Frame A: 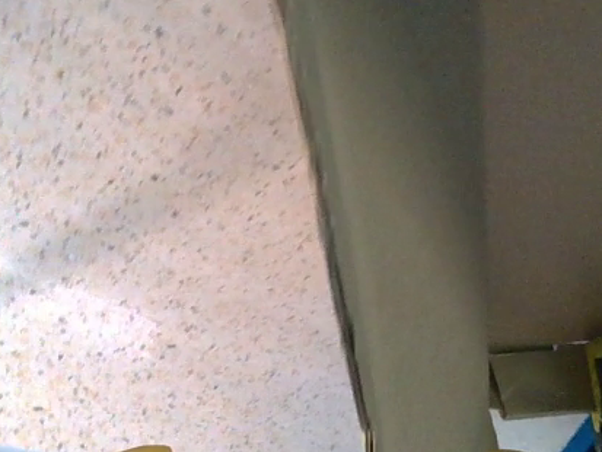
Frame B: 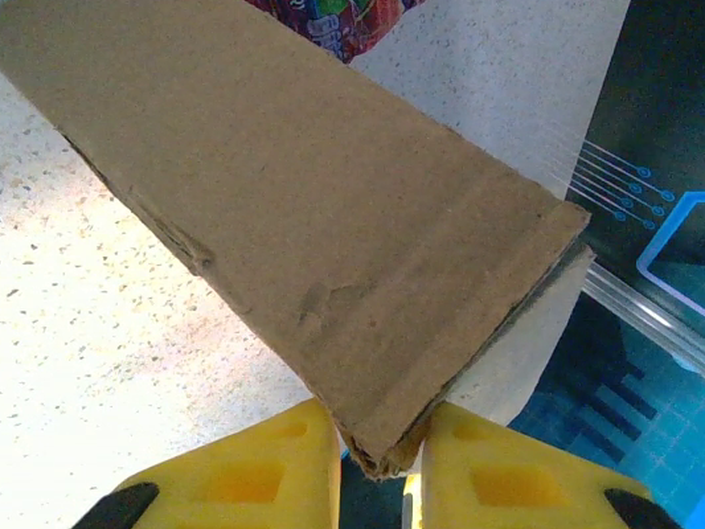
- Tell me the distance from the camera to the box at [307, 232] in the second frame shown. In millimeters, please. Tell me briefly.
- Estimated at 93 mm.
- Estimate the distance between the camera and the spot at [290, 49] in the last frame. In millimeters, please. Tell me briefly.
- Around 108 mm.
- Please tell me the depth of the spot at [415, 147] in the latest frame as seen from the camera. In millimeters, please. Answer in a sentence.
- The camera is 93 mm from the spot at [415, 147] in the latest frame.
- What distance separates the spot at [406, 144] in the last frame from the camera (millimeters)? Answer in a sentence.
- It's 94 mm away.
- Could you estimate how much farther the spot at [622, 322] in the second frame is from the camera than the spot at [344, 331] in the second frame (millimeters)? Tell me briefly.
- By about 761 mm.
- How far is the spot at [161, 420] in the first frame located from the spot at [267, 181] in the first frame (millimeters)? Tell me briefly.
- Estimated: 177 mm.
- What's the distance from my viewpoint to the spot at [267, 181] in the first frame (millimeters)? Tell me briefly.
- Depth: 345 mm.
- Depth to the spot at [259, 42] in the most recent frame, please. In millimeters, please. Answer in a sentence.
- The spot at [259, 42] in the most recent frame sits about 111 mm away.
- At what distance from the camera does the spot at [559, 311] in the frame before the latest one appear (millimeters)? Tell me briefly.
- Somewhere near 362 mm.
